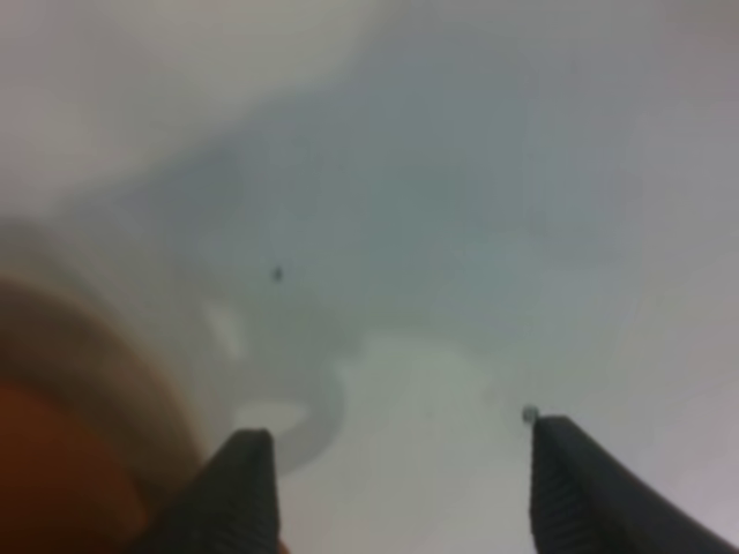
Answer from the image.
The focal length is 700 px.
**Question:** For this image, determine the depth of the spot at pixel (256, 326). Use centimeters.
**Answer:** Around 15.7 cm

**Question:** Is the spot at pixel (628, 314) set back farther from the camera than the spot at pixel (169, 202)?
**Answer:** Yep

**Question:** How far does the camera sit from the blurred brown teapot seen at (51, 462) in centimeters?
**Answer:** Around 15.3 cm

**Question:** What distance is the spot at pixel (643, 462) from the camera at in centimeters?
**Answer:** Around 19.0 cm

